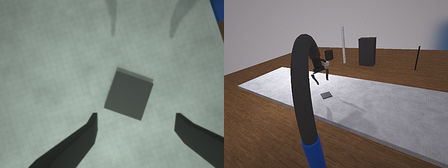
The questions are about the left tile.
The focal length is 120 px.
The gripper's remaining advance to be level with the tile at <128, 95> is 10 centimeters.
